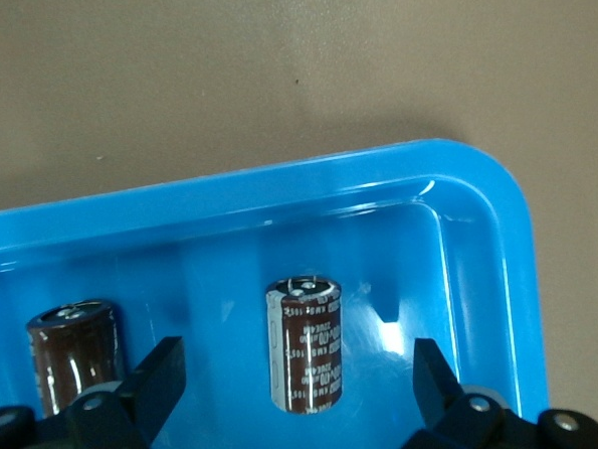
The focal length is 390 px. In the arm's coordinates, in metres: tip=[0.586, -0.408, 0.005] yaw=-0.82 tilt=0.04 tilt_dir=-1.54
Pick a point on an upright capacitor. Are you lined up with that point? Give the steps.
Upright capacitor: pixel (304, 344)
Spot straight below the gripper: (299, 359)
Error right in the picture ≈ 0.002 m
Error up in the picture ≈ 0.016 m
Picture right, in the arm's axes = (cos(yaw), sin(yaw)) = (cos(-0.82), sin(-0.82)) = (0.682, -0.731)
Picture up, in the arm's axes = (-sin(yaw), cos(yaw)) = (0.731, 0.682)
Move = error right × picture right + error up × picture up = 0.002 × (0.682, -0.731) + 0.016 × (0.731, 0.682) = (0.013, 0.009) m
Target = tip + move = (0.586, -0.408) + (0.013, 0.009) = (0.599, -0.399) m
Length of the move = √(0.013² + 0.009²) = 0.016 m
Lined up (within 0.02 m)? 0.016 < 0.02, so yes
